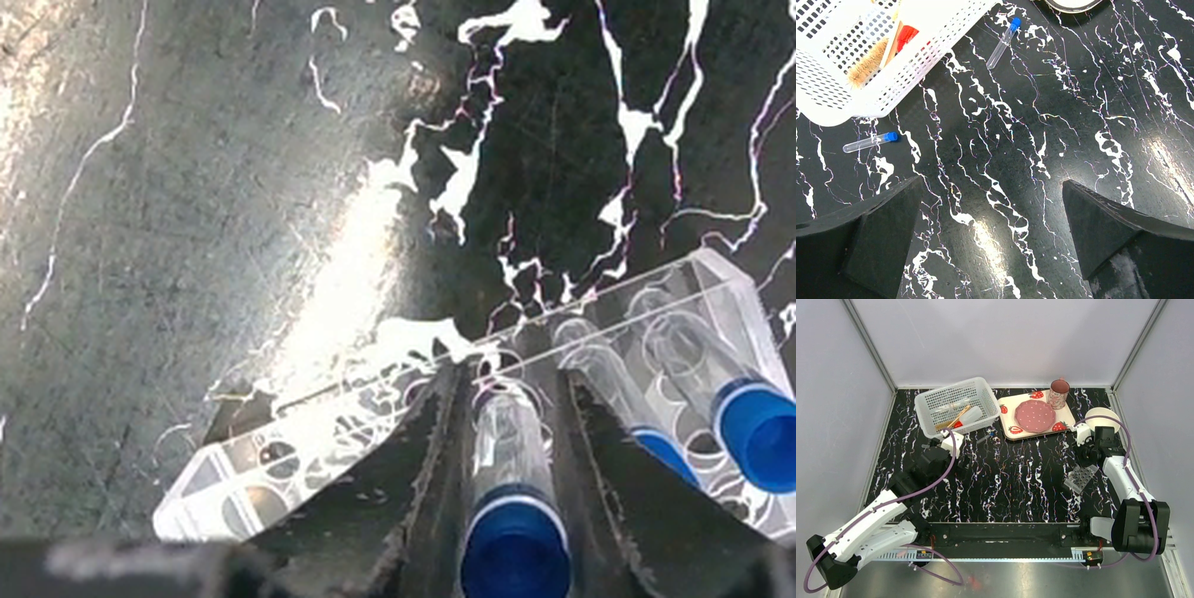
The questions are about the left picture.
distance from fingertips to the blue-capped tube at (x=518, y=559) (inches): 1.9
